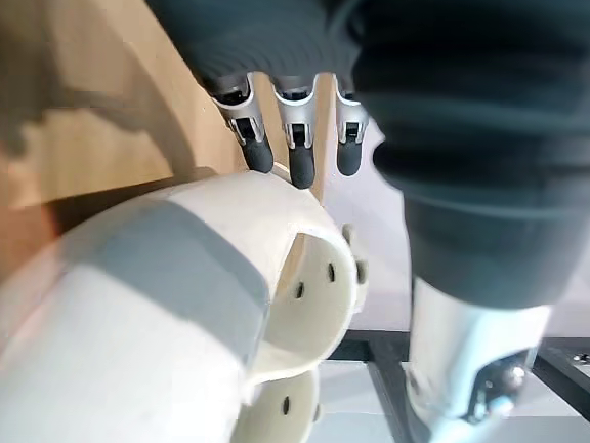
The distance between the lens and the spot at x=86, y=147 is 95 mm.
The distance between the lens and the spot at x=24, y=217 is 79 mm.
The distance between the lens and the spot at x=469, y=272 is 59 mm.
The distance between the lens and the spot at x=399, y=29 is 44 mm.
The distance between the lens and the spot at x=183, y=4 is 64 mm.
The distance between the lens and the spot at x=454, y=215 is 63 mm.
